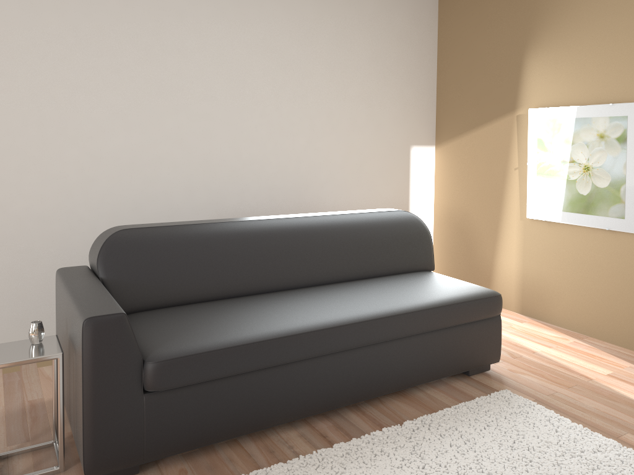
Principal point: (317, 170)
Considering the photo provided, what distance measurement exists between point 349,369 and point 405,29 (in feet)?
10.2

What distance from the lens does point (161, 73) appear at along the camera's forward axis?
3.64 m

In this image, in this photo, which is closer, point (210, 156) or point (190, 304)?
point (190, 304)

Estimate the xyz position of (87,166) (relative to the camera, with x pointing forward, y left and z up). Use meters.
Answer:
(3.43, 1.44, 0.03)

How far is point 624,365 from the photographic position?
320 centimetres

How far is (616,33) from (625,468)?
101 inches

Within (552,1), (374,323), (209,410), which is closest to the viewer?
(209,410)

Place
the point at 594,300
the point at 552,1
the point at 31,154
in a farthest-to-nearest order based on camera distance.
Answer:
1. the point at 552,1
2. the point at 594,300
3. the point at 31,154

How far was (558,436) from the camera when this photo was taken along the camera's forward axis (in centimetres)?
235

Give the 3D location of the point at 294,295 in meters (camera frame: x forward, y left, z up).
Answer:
(2.88, 0.12, -0.66)

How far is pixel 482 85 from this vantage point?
4.45m

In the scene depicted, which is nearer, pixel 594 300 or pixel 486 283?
pixel 594 300

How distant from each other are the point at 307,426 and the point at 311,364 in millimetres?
294

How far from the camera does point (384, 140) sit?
4.63m

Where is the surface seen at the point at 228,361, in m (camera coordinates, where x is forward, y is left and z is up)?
(2.20, 0.36, -0.77)

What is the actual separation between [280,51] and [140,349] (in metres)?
2.55

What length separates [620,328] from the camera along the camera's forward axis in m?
3.51

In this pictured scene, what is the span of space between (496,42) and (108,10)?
2.88 metres

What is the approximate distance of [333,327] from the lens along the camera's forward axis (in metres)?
2.46

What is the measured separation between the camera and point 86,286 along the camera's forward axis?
237 cm

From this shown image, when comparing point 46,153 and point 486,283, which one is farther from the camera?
point 486,283

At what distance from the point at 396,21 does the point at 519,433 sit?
10.9ft

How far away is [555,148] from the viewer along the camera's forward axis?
3.86m
